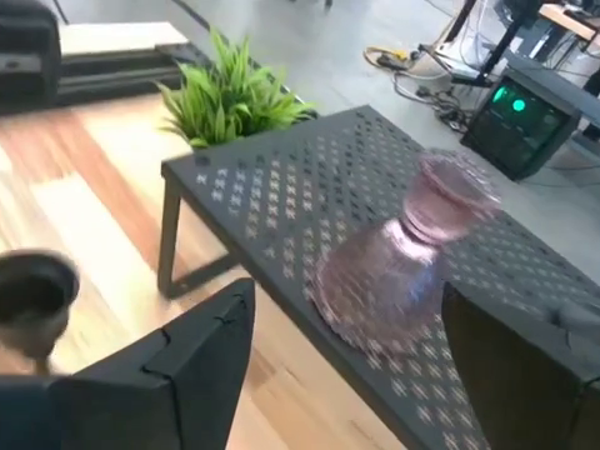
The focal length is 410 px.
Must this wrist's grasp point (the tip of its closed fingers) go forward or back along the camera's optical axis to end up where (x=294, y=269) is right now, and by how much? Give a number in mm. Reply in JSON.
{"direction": "forward", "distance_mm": 111}

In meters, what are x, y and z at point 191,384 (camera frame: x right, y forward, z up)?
(-0.017, 0.066, -0.026)

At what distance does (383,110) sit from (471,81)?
3.257 ft

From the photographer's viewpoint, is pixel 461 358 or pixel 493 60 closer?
pixel 461 358

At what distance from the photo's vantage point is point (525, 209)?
2324 millimetres

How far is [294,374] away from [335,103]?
235.5 cm

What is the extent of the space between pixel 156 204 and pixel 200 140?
0.097 m

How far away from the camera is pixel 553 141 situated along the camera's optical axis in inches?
92.16

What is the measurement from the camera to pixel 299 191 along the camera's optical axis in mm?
266

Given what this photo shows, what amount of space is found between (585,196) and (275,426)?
10.108 ft

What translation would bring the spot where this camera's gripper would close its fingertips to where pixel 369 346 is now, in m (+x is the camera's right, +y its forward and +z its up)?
(0.021, 0.091, -0.041)

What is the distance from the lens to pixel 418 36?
3756 millimetres

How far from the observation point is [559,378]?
0.199 ft

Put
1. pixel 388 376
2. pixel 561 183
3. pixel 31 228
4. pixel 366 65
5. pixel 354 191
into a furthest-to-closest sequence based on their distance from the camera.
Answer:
pixel 366 65 > pixel 561 183 > pixel 31 228 > pixel 354 191 > pixel 388 376

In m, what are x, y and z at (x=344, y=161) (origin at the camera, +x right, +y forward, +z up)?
(0.033, 0.306, 0.047)

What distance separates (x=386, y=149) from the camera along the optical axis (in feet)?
1.115

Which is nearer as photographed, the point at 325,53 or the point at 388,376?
the point at 388,376

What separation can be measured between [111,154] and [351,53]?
3.049 m

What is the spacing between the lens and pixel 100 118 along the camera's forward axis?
463 millimetres

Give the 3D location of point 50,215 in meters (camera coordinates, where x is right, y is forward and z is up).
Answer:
(-0.216, 0.358, 0.008)

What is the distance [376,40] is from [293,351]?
11.956ft

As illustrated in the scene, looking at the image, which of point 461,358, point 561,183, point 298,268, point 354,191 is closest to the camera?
point 461,358

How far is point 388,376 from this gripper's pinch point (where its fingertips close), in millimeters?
103

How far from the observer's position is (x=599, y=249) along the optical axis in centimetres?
227.1

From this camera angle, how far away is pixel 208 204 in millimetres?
234

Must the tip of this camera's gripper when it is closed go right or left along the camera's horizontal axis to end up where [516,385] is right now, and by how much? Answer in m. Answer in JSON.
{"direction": "right", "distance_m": 0.025}

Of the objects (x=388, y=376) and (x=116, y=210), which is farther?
(x=116, y=210)
